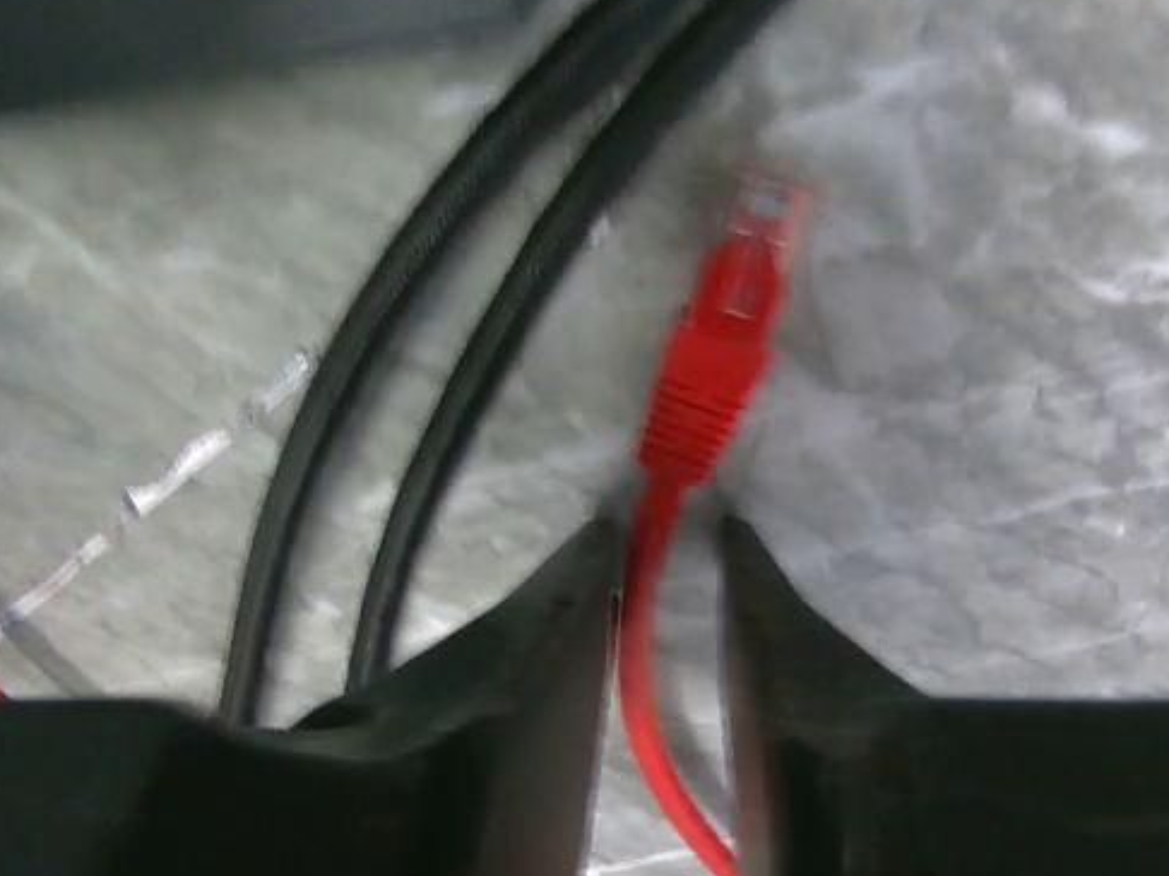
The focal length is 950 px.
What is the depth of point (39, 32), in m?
0.083
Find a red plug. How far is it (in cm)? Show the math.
Location: (717, 357)
Edges: (666, 478), (790, 180)
Size in pixels = sqrt((790 - 666)**2 + (478 - 180)**2) = 323 px
Physical size ~ 4.5 cm
Distance from the camera = focal length * physical size / size in pixels = 950 * 4.5 / 323 = 13.2 cm
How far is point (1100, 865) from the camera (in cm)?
3.0
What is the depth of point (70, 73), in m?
0.085
